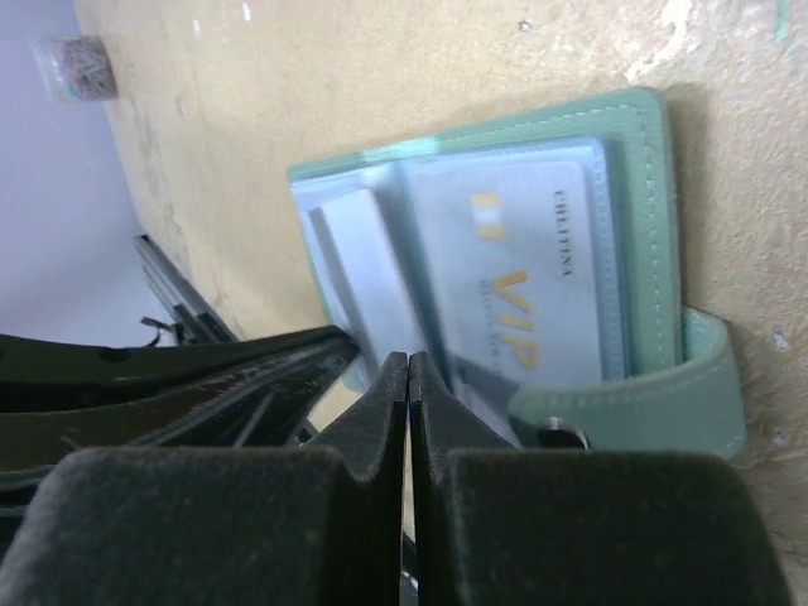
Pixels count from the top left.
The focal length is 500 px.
**Question:** Is moving left what the VIP card located at x=530, y=278 must do to come in line with the stationary gripper? Yes or no?
**Answer:** Yes

**Question:** Looking at the picture, are the fingertips to the right or to the left of the holder located at x=644, y=227?
**Answer:** Left

